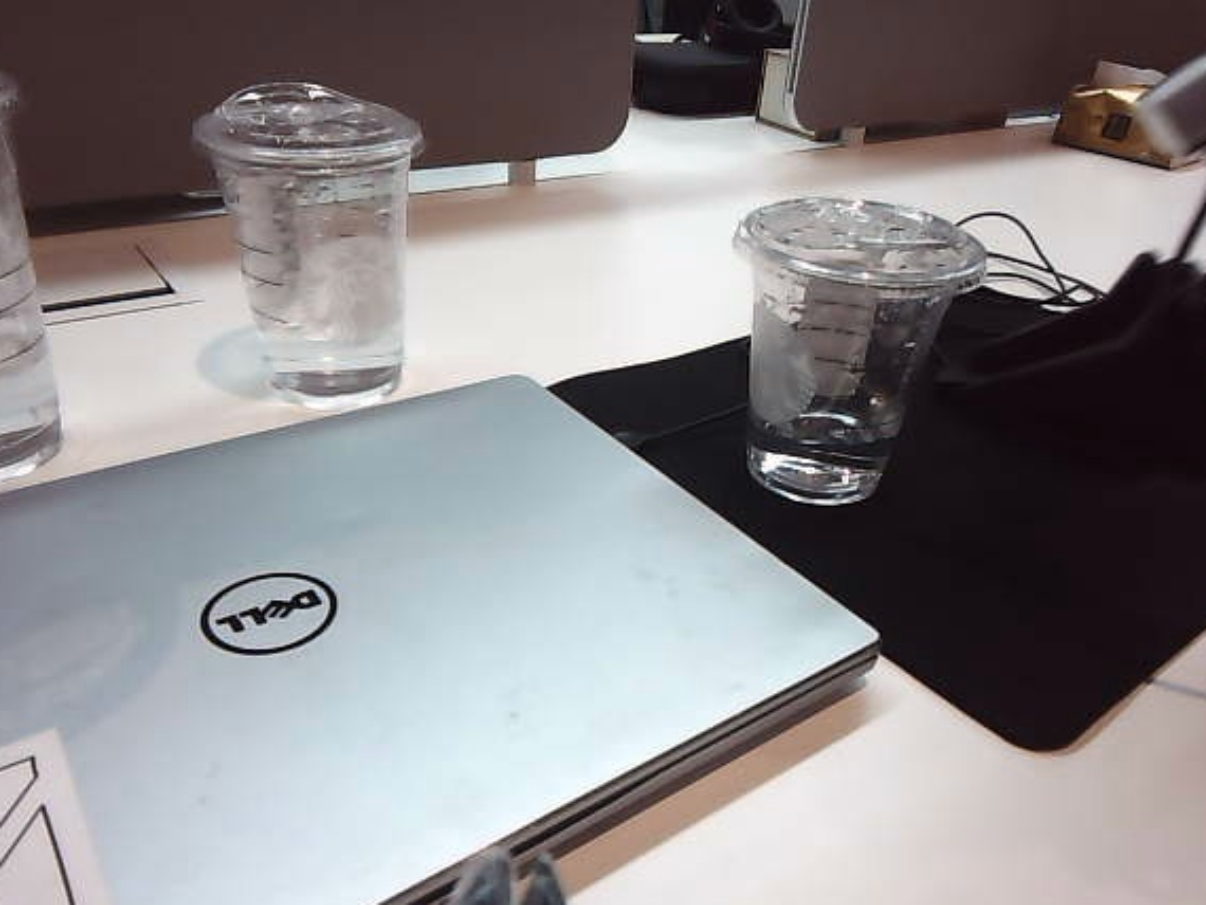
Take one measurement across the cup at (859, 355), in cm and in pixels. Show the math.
Physical size ~ 12.6 cm
Edge pixels: (859, 201), (859, 500)
Apparent size = 500 - 201 = 299 px
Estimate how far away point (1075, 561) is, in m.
0.392
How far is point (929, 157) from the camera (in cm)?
101.9
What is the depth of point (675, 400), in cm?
49.0
